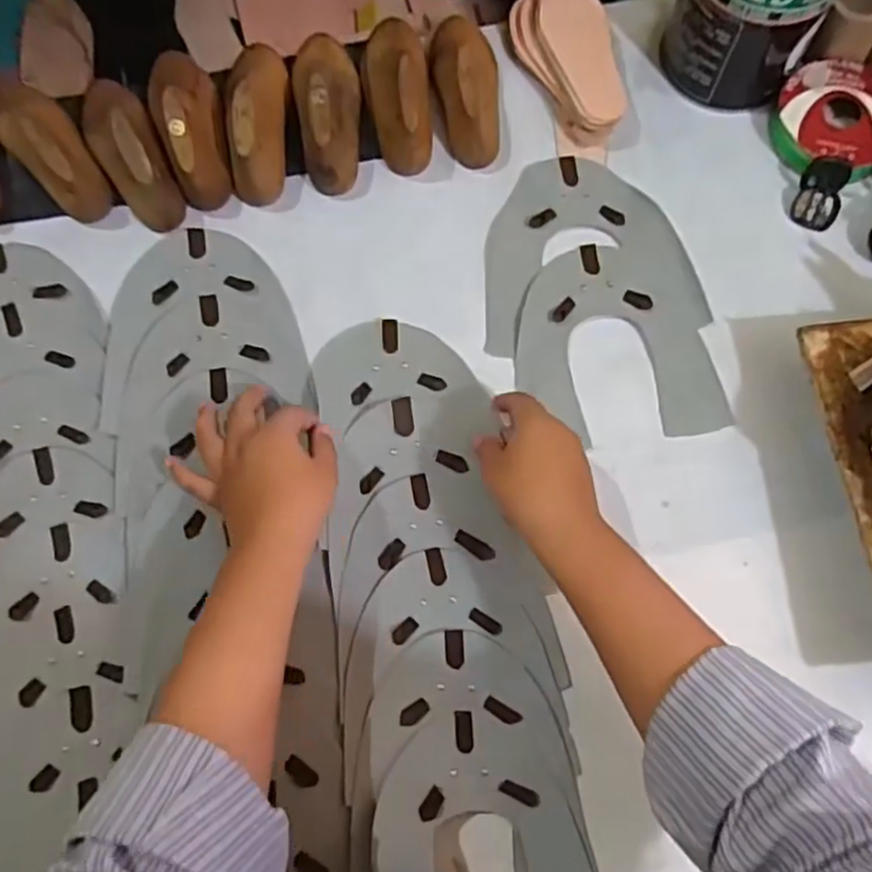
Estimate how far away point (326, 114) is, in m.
0.510
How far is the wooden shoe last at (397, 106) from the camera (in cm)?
53.7
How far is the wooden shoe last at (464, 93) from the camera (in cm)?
53.7
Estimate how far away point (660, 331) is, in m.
0.513
